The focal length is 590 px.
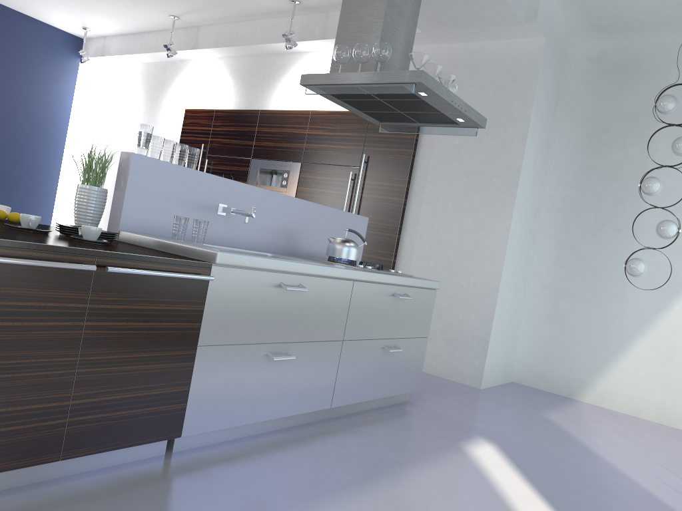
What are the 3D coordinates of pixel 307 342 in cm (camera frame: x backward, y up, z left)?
(-316, -46, 18)

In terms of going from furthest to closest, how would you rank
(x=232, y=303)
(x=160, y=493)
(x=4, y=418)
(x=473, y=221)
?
(x=473, y=221)
(x=232, y=303)
(x=160, y=493)
(x=4, y=418)

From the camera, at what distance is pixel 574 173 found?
5.85 m

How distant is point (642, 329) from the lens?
17.6ft

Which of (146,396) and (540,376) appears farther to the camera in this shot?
(540,376)

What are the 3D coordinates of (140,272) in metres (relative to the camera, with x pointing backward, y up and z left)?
(-2.19, -0.06, 0.74)

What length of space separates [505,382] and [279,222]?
3.16m

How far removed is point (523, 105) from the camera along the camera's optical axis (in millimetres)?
5323

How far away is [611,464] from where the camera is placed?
365 cm

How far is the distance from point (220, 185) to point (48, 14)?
21.5ft

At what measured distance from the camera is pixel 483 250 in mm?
5411

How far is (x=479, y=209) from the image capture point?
547cm

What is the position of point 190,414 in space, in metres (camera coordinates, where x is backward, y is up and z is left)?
(-2.56, -0.69, 0.65)

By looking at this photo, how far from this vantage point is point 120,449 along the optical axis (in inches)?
93.2

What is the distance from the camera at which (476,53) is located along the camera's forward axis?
5638mm

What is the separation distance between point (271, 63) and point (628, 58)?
12.9 feet

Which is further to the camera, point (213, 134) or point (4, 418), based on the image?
point (213, 134)

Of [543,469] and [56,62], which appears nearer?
[543,469]

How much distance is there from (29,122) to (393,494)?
27.3 ft

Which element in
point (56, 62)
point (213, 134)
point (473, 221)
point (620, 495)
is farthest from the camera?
point (56, 62)

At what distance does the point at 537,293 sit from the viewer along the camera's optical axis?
5950 mm

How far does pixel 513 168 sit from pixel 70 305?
423 cm

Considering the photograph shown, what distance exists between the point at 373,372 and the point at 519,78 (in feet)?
10.4
